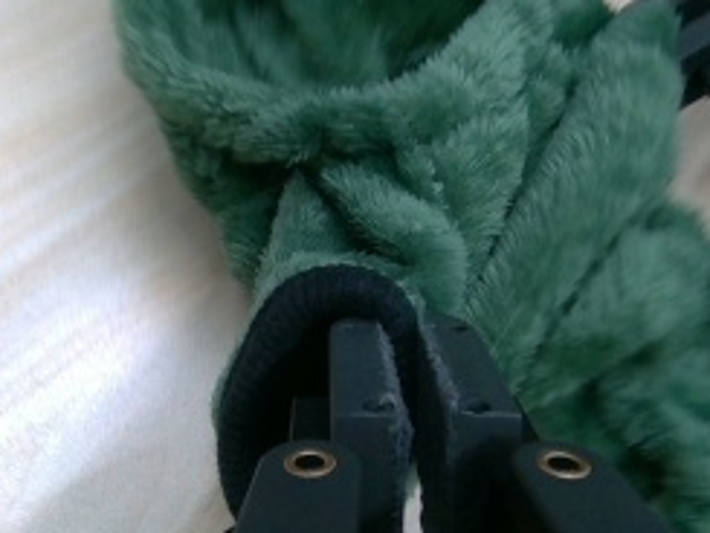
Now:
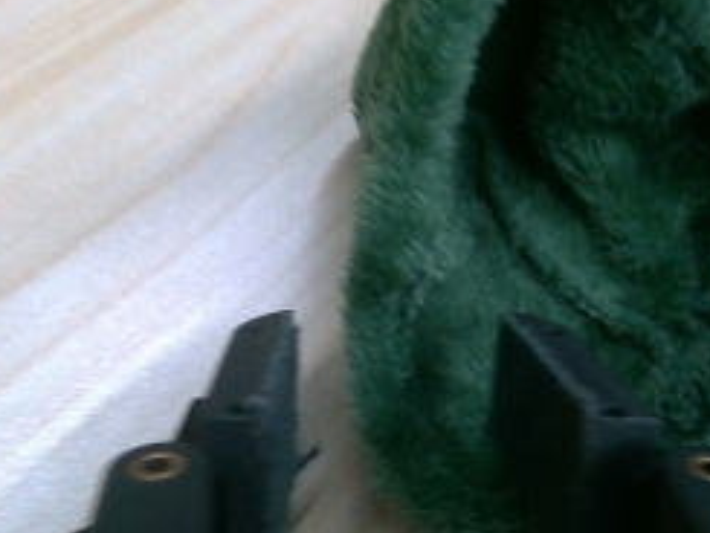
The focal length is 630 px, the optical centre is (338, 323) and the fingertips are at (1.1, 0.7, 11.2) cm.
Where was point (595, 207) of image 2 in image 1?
[299, 19]
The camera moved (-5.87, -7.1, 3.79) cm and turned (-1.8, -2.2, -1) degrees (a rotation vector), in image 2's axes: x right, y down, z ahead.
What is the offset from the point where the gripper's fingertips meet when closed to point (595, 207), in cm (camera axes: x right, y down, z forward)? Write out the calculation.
In image 1: (299, 19)
Lens distortion: small
Without the rotation = (299, 19) rotated by (1.8, 2.2, 1) degrees = (328, -6)
Parallax in x = 328 - 595 = -267 px
Pixels from centre = 328 - 338 = -10 px
Depth = (focal length * move right - pixels from centre * move ahead) / parallax = (630 * (-5.87) - (-10) * 3.79) / (-267) = (-3698.1 - (-37.9)) / (-267) = -3660.2 / (-267) = 13.7 cm
Right of the camera = (x - centre x) * depth / focal length = (595 - 338) * 13.7 / 630 = 5.6 cm
Down from the camera = (y - centre y) * depth / focal length = (207 - 323) * 13.7 / 630 = -2.5 cm
From the fingertips = (right, down, depth) - fingertips = (5.6, -2.5, 13.7) - (1.1, 0.7, 11.2) = (4.5, -3.2, 2.5) cm
Between the fingers? no
